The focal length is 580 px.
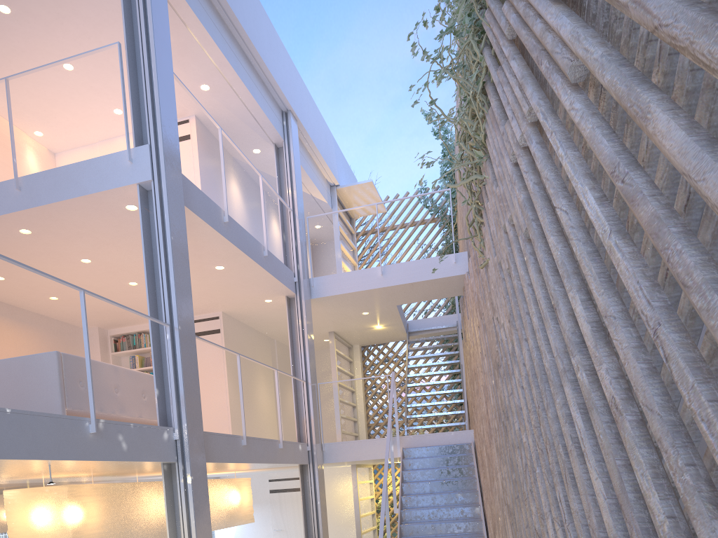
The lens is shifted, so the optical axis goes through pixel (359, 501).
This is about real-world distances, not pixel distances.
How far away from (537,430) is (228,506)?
12.5 ft

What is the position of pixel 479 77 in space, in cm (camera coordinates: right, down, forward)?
(45, -158, 215)

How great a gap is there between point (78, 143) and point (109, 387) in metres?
2.71

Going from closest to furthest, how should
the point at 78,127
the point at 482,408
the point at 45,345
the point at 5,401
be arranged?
the point at 5,401 < the point at 482,408 < the point at 78,127 < the point at 45,345

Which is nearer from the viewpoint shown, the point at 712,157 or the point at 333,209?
the point at 712,157

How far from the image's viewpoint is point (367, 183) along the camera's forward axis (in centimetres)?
557

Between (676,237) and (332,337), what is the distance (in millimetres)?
5367

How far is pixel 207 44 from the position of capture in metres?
3.44

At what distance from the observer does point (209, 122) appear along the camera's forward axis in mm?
4172

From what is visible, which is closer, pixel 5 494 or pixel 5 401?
pixel 5 401

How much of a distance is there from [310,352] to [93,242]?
67.3 inches

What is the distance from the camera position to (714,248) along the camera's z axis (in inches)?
24.1

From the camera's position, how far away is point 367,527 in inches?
242

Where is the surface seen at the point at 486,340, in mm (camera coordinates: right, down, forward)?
(594, -751, 2694)

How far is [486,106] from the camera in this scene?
204 centimetres

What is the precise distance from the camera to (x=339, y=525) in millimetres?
6541

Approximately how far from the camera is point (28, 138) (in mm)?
4166

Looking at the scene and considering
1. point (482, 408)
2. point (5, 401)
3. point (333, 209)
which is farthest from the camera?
point (333, 209)

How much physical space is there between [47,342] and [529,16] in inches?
175

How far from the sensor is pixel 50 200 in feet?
9.38

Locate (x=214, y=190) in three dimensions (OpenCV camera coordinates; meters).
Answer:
(-1.07, -2.31, 4.29)

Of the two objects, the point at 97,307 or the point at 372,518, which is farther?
the point at 372,518

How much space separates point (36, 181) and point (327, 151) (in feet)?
10.4
